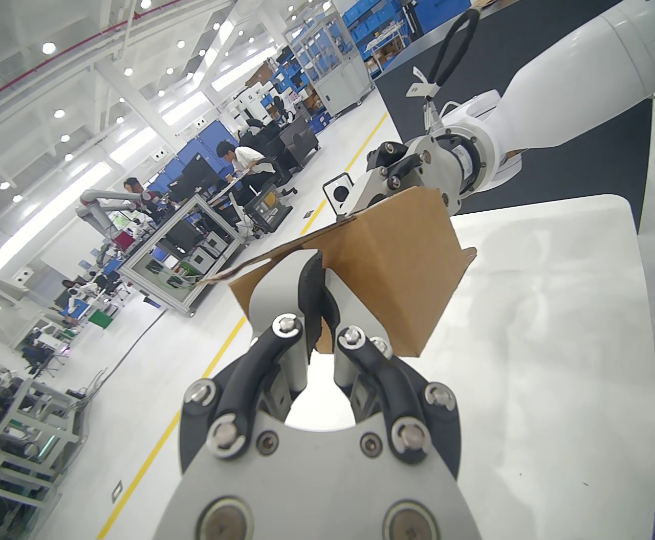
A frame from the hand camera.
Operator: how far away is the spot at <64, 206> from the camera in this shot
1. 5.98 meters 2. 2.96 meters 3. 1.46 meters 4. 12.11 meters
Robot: 1
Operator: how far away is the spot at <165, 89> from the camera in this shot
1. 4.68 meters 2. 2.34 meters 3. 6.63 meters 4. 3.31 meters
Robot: 3
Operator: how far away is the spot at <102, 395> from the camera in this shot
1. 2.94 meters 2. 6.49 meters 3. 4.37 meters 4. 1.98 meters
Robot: 1
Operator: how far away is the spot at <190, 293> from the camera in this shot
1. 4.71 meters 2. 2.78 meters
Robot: 2
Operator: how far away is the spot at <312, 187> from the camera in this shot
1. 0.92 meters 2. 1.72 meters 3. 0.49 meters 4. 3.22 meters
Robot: 4
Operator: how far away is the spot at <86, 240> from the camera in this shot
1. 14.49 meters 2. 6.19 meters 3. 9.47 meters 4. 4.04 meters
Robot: 2
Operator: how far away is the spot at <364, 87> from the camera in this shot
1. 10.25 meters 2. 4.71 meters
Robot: 2
